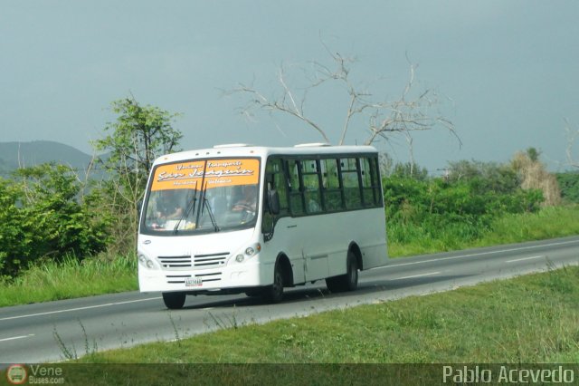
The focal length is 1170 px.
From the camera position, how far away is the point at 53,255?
29875 millimetres

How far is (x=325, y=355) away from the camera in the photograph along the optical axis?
13172 mm

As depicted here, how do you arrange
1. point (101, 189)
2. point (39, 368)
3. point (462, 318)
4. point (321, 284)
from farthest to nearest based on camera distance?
point (101, 189) > point (321, 284) > point (462, 318) > point (39, 368)

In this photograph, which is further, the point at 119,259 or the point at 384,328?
the point at 119,259

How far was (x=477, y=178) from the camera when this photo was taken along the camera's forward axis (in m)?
48.8

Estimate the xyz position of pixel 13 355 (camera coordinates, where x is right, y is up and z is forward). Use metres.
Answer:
(-3.27, -1.92, 13.84)

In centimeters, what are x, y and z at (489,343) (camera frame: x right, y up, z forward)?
(258, -194, 1506)

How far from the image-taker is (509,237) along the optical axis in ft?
146

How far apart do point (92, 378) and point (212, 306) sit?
9.73 meters

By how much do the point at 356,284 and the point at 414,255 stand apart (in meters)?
14.3

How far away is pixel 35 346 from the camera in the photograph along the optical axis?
14781 millimetres

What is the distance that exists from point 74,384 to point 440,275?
17.0m

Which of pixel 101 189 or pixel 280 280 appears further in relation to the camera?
pixel 101 189

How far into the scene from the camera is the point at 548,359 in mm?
13594

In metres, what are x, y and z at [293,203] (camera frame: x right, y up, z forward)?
(0.07, -0.19, 21.00)

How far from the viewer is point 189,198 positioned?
19.6 m

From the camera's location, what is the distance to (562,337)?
15086 millimetres

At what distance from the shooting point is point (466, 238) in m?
42.1

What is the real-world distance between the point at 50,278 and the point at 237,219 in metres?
8.41

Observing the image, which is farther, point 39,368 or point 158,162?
point 158,162

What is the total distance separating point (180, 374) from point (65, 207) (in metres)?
19.6

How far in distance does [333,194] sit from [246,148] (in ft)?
9.90

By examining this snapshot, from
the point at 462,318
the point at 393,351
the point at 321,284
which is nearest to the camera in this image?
the point at 393,351
